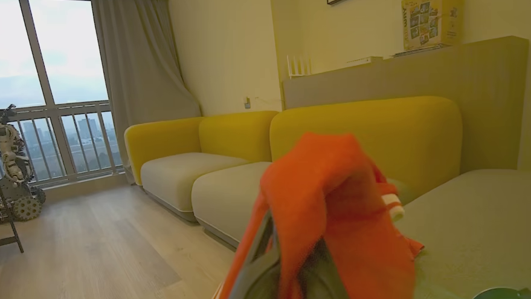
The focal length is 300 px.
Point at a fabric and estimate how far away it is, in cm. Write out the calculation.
Pixel: (149, 94)
Opposite edges: (107, 84), (179, 69)
Span in the image = √((179 - 107)² + (84 - 69)²) = 74 px
Actual span ≈ 78.7 cm
Depth = focal length × actual span / span in the image = 300 × 78.7 / 74 = 319.1 cm
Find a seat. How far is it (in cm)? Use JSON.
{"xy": [170, 173], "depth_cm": 200.9}
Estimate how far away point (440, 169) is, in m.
1.26
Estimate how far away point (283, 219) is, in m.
0.09
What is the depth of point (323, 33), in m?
2.24
